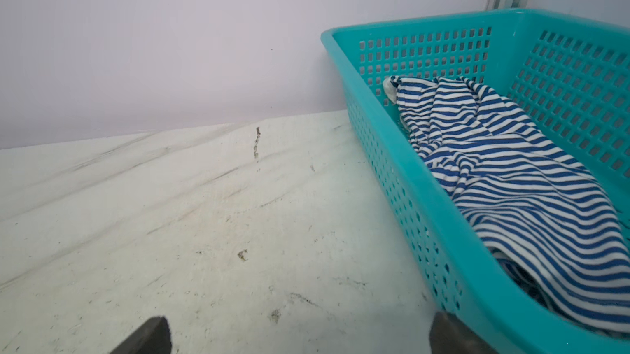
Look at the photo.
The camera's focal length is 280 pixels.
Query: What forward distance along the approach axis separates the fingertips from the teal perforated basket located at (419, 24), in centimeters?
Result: 30.6 cm
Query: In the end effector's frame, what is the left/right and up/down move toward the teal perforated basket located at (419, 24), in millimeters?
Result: Right: 149 mm; up: 85 mm
